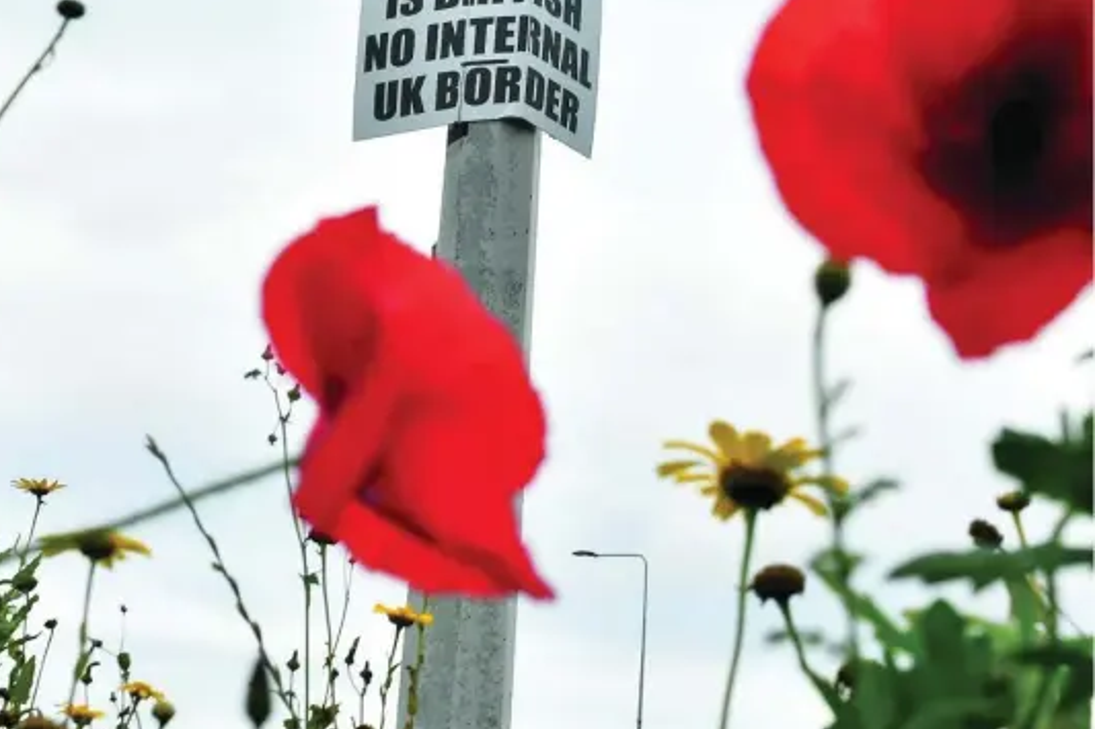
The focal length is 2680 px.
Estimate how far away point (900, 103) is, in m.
0.490
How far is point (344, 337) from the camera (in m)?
0.510
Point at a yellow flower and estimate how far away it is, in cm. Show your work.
Position in the image: (748, 471)
Endpoints: (662, 463), (845, 485)
Size in the image = sqrt((845 - 662)**2 + (485 - 463)**2) = 184 px
Real size ~ 4.6 cm
Depth = focal length * real size / size in the image = 2680 * 4.6 / 184 = 67.0 cm
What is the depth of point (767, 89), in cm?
47.9
